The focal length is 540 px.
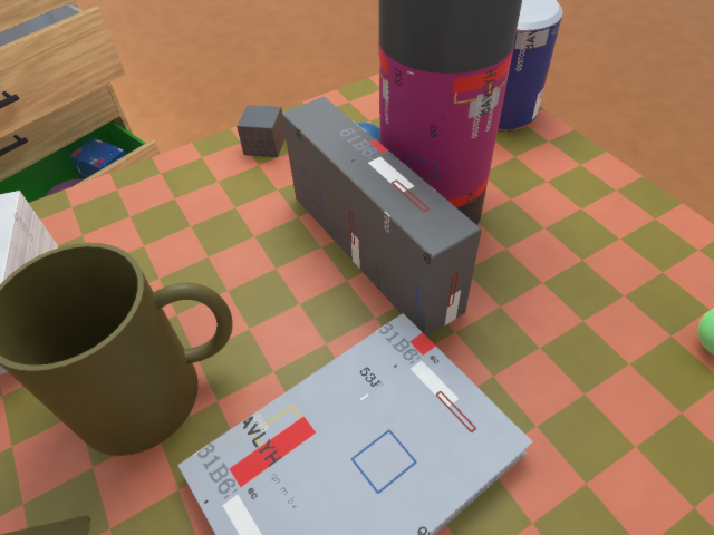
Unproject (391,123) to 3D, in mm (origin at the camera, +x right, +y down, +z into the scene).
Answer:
(24, -101, 380)

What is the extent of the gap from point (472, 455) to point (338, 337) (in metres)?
0.126

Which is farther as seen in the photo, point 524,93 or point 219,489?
point 524,93

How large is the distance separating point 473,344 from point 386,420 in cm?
9.2

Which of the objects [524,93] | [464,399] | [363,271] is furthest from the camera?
[524,93]

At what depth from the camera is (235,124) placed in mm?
1839

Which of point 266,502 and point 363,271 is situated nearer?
point 266,502

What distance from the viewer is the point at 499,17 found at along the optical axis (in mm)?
310

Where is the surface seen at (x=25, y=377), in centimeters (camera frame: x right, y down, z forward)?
(-16.3, 5.4, 26.8)

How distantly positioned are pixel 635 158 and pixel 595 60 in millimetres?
561

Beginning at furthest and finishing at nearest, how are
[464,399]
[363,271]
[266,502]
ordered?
[363,271]
[464,399]
[266,502]

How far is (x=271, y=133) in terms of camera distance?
507 millimetres

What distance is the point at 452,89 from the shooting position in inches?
13.30

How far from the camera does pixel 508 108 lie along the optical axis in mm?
516

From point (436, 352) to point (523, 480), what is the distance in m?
0.093

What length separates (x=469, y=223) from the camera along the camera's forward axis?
337 mm

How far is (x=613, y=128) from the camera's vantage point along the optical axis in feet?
5.716

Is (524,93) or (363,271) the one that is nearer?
(363,271)

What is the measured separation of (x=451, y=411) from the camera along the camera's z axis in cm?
33.6

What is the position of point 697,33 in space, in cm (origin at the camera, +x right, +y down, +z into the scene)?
(131.1, -89.9, 209.2)

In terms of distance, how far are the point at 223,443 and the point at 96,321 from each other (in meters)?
0.120

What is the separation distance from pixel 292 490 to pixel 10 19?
1053 millimetres

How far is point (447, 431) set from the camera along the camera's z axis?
32.8cm
